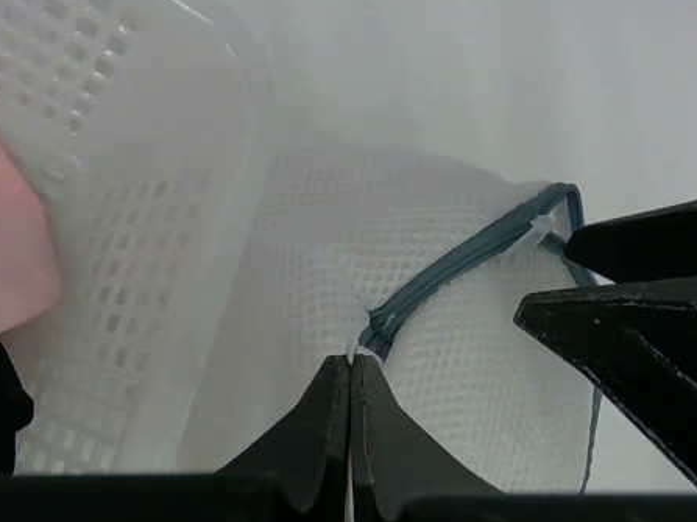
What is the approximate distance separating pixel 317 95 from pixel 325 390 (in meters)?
0.256

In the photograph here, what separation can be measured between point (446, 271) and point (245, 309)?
0.214 feet

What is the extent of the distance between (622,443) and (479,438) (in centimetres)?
34.0

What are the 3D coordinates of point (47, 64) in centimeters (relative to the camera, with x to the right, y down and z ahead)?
(-10.8, -7.0, 22.0)

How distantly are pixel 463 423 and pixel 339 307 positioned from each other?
0.056 m

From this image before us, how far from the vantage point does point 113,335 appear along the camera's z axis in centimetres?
20.5

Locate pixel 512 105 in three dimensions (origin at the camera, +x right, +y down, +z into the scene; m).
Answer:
(0.115, -0.109, 0.434)

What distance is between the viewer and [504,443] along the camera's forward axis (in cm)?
20.1

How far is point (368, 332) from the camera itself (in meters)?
0.184

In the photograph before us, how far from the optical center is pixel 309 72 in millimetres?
342

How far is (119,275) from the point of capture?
22.1 centimetres

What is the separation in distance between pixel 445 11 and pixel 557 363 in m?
0.276

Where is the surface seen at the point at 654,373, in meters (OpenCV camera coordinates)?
(0.086, 0.032, 0.170)

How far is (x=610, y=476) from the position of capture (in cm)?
46.0

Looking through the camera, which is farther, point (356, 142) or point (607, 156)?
point (607, 156)

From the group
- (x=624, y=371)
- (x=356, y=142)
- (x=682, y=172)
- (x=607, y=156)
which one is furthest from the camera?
(x=682, y=172)

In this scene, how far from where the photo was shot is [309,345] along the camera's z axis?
17.8 centimetres

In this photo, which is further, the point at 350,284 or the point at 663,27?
the point at 663,27

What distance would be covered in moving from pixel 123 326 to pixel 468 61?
0.305m

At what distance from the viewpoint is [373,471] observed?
77 millimetres

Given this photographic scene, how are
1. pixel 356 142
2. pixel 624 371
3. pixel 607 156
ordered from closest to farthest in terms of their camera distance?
1. pixel 624 371
2. pixel 356 142
3. pixel 607 156

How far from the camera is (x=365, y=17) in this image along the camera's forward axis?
1.209ft

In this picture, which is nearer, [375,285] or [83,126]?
[375,285]
